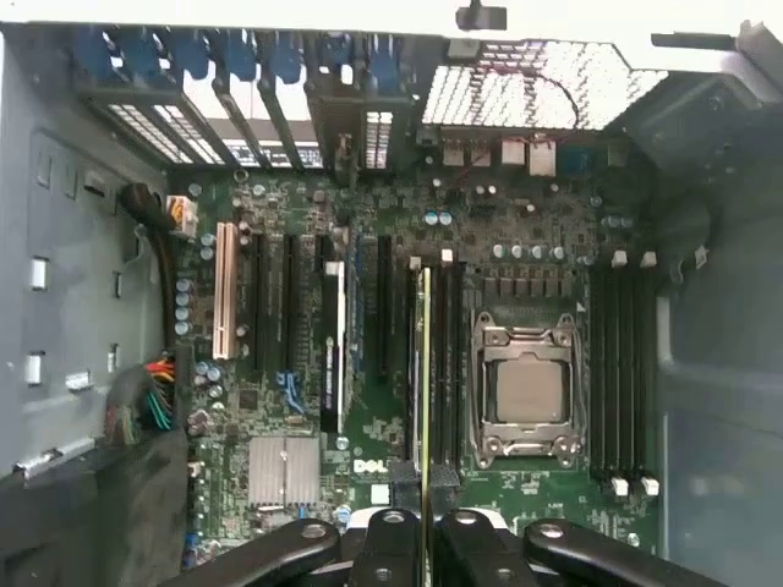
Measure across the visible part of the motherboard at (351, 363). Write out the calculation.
Actual size ≈ 30.5 cm
Edge pixels: (182, 368), (647, 355)
Size in the image = sqrt((647 - 182)^2 + (368 - 355)^2) = 465 px
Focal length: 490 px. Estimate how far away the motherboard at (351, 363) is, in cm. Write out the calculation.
Depth = focal length * actual size / size in the image = 490 * 30.5 / 465 = 32.1 cm
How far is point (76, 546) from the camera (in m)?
0.188
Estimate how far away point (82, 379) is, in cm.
22.6
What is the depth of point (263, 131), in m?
0.260
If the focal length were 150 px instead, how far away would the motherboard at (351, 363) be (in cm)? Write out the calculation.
Depth = focal length * actual size / size in the image = 150 * 30.5 / 465 = 9.8 cm
